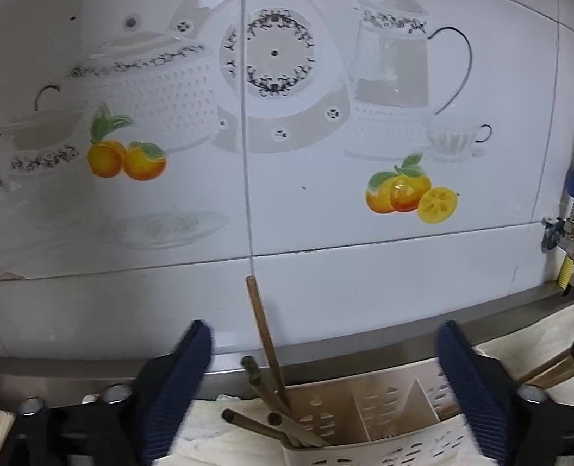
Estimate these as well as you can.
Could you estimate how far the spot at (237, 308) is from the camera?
It's roughly 0.307m from the lens.
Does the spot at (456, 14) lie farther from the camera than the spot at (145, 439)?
Yes.
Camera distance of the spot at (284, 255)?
About 0.291m from the camera.
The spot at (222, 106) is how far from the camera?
Its depth is about 0.228m.
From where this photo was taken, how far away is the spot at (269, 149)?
The camera is 0.248m from the spot at (269, 149).
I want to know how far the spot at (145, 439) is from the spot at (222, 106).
The distance is about 0.215m.
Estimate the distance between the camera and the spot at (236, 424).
The spot at (236, 424) sits about 0.147m away.
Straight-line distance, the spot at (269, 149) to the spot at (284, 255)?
That's roughly 0.094m.
